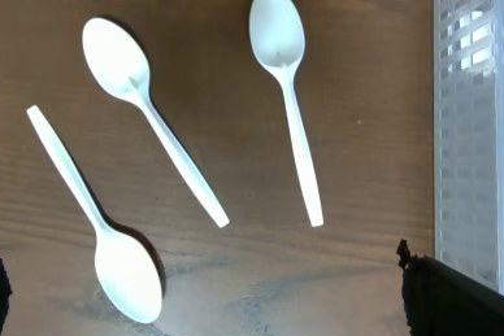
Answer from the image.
sensor-to-white plastic spoon at (277, 31) distance = 29.4 cm
sideways move to the white plastic spoon at (277, 31) = 5.3 cm right
